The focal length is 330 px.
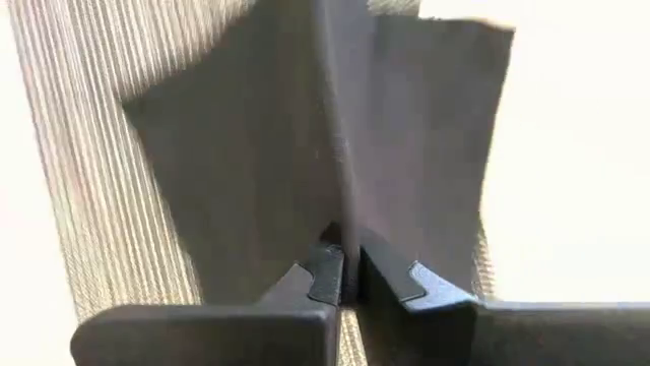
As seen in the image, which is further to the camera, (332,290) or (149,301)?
(149,301)

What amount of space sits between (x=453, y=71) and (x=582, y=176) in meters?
0.130

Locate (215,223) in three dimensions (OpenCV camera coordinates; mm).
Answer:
(-91, 33, 279)

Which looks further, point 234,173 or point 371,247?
point 234,173

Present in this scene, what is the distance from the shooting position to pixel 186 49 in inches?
11.24

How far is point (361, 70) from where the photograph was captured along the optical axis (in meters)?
0.271

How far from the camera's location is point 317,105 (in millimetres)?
271

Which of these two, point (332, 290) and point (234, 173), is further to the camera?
point (234, 173)

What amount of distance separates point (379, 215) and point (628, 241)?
0.192 meters

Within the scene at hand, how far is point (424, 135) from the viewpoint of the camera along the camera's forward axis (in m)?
0.267

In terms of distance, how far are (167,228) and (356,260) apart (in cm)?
24.4

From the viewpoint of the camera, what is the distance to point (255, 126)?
27.7cm

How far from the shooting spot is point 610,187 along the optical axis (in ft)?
0.839

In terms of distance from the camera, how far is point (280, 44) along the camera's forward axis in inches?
10.87

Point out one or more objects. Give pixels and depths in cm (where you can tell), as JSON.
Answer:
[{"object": "ribbed grey placemat", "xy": [70, 132], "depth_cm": 29.3}, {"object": "black napkin", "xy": [335, 142]}]

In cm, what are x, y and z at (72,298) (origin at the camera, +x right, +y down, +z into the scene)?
(-22.2, 10.1, 28.9)

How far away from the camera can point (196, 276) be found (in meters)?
0.280

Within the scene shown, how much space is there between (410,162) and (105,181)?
264 mm
